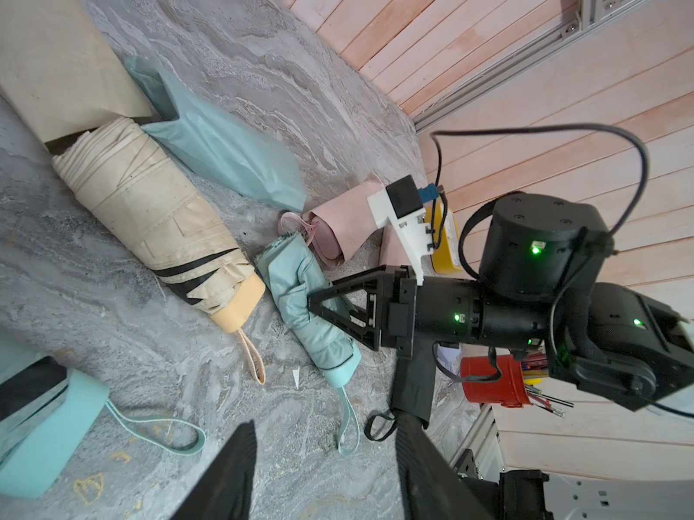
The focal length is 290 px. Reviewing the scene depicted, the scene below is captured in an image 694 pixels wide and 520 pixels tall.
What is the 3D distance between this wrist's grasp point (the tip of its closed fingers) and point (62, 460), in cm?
14.6

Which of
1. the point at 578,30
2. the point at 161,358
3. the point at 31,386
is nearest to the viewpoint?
the point at 31,386

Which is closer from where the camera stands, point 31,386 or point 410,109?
point 31,386

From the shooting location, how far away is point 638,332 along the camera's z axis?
0.709ft

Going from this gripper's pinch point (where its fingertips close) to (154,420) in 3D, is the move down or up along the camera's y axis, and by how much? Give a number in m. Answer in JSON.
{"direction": "down", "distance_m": 0.044}

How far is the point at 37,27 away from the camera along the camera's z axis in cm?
16.3

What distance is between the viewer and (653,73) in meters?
0.604

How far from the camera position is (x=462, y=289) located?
256 millimetres

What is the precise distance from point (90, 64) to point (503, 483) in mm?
650

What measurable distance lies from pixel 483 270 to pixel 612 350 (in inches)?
3.77

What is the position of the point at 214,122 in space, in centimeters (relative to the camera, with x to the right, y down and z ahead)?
(-11.0, -10.6, 23.6)

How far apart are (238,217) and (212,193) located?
0.101 feet

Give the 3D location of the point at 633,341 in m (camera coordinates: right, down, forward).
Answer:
(0.193, 0.052, 0.211)

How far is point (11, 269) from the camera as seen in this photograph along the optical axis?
0.493 ft

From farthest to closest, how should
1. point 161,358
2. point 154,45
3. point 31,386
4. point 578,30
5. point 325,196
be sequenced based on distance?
1. point 578,30
2. point 325,196
3. point 154,45
4. point 161,358
5. point 31,386

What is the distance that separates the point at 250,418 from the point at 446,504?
0.222 meters

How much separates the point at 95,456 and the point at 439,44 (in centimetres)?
77.6

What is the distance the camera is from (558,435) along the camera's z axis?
68.0cm

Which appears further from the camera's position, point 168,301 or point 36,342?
point 168,301

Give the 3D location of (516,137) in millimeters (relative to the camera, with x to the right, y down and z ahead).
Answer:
(396, -270, 726)

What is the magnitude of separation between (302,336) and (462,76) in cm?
73.3

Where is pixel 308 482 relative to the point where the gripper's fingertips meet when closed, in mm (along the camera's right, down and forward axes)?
(-31, 145, 177)

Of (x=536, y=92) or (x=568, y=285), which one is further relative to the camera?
(x=536, y=92)

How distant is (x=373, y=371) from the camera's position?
391 millimetres

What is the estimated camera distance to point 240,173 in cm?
25.7

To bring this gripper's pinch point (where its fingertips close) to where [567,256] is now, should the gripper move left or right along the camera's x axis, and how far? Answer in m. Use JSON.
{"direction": "right", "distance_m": 0.152}

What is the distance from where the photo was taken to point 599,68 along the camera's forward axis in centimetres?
64.5
